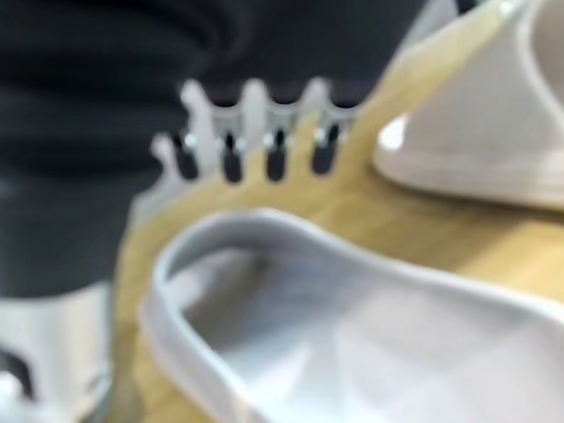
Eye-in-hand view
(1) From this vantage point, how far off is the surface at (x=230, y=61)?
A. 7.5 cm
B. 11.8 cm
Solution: A
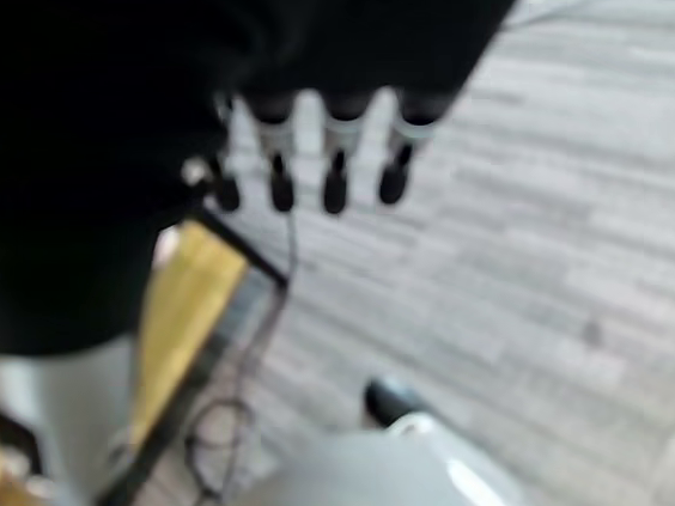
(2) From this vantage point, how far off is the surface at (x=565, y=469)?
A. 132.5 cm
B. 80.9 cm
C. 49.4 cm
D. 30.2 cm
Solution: C
